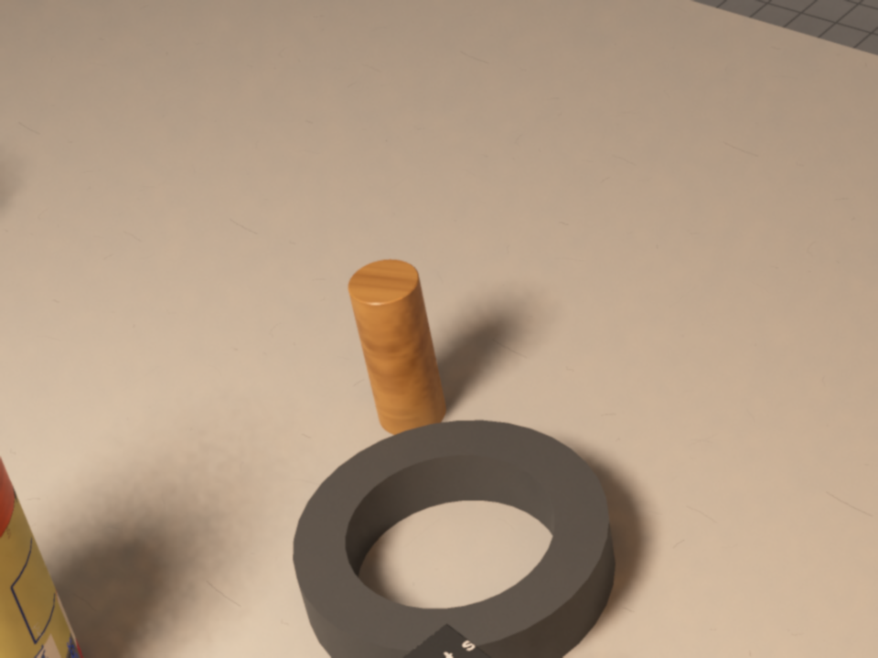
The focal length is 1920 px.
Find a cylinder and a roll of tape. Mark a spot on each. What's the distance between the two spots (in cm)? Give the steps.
Cylinder: at (397, 344), depth ≈ 73.4 cm
Roll of tape: at (439, 479), depth ≈ 72.4 cm
Offset in the image plane ≈ 5.3 cm
Depth offset = 73.4 - 72.4 = 1.0 cm
Total distance = √(offset in the image plane² + depth offset²) = √(5.3² + 1.0²) = 5.4 cm
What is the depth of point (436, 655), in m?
0.582
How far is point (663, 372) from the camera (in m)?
0.771
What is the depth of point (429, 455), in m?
0.719
